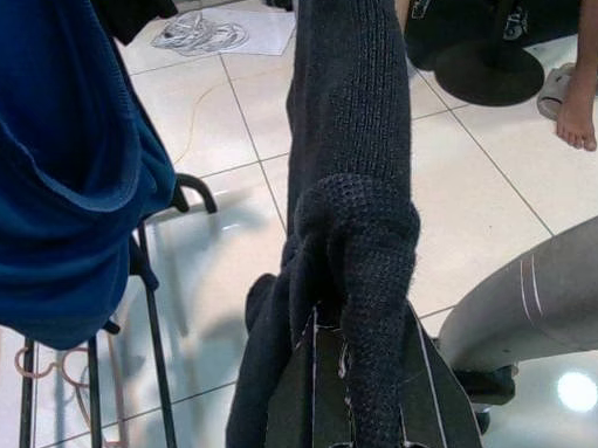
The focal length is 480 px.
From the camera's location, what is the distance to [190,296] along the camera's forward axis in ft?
3.252

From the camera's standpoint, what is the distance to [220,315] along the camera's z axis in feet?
3.149

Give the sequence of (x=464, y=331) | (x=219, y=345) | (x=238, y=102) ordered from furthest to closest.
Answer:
(x=238, y=102) → (x=219, y=345) → (x=464, y=331)

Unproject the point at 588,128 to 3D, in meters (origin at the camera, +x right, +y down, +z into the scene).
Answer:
(0.708, -0.235, 1.124)

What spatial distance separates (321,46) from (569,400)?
877 millimetres

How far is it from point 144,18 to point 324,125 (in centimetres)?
62.3

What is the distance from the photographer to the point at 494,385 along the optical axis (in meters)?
0.494

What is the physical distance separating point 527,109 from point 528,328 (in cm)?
100.1

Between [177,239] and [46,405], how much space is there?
0.408 m

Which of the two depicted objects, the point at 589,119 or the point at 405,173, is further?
the point at 589,119

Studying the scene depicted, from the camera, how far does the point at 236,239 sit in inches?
42.35

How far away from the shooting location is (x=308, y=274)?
8.4cm

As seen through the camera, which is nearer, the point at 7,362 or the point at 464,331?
the point at 464,331

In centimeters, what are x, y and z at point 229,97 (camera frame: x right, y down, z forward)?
(-19.5, -35.6, 134.0)

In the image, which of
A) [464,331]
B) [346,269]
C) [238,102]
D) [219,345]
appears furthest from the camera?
[238,102]

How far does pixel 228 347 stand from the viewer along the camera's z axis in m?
0.913

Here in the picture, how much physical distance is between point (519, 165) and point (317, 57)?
44.14 inches

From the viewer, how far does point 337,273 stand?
78 millimetres

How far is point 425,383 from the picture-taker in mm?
70

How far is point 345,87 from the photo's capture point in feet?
0.331

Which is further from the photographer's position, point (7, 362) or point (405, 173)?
point (7, 362)

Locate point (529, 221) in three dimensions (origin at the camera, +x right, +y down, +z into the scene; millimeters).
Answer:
(499, -5, 1000)
